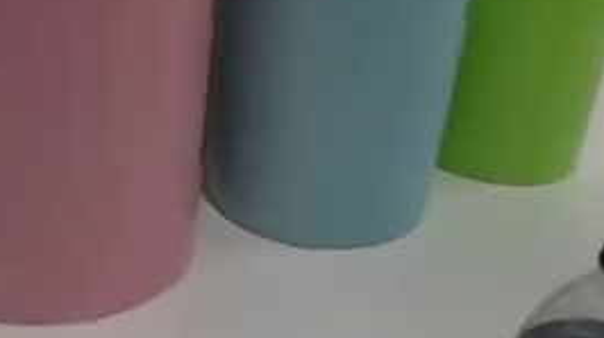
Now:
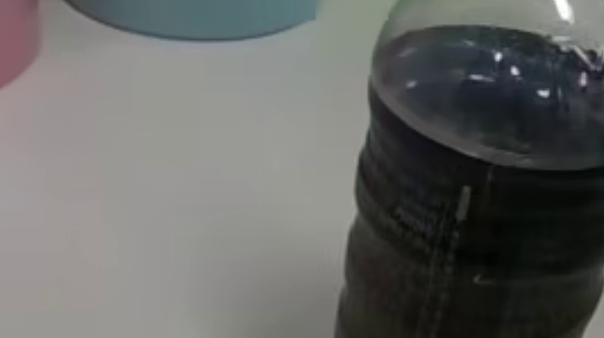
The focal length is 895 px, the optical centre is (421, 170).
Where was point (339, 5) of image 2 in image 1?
[441, 212]
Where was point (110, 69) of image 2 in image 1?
[252, 274]
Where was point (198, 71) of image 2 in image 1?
[325, 278]
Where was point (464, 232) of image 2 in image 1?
out of view
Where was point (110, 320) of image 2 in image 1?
out of view
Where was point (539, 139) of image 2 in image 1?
out of view
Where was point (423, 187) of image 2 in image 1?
out of view
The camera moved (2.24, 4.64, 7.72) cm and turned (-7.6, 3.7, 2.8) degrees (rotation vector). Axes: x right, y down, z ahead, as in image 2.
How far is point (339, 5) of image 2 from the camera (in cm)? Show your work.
Same point in image 1: (441, 212)
Lens distortion: small
With the camera's turn undone = (441, 212) rotated by (7.6, -3.7, -2.8) degrees = (382, 93)
Disparity in y = 93 - 5 = 88 px
Pixels from centre = 93 - 170 = -77 px
Depth = (focal length * move down - pixels from centre * move ahead) / disparity = (895 * 4.64 - (-77) * 7.72) / 88 = (4152.8 - (-594.44)) / 88 = 4747.24 / 88 = 53.9 cm
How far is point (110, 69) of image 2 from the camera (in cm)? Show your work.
Same point in image 1: (252, 274)
Lens distortion: small
With the camera's turn undone = (252, 274) rotated by (7.6, -3.7, -2.8) degrees = (195, 165)
Disparity in y = 165 - 69 = 96 px
Pixels from centre = 165 - 170 = -5 px
Depth = (focal length * move down - pixels from centre * move ahead) / disparity = (895 * 4.64 - (-5) * 7.72) / 96 = (4152.8 - (-38.6)) / 96 = 4191.4 / 96 = 43.7 cm
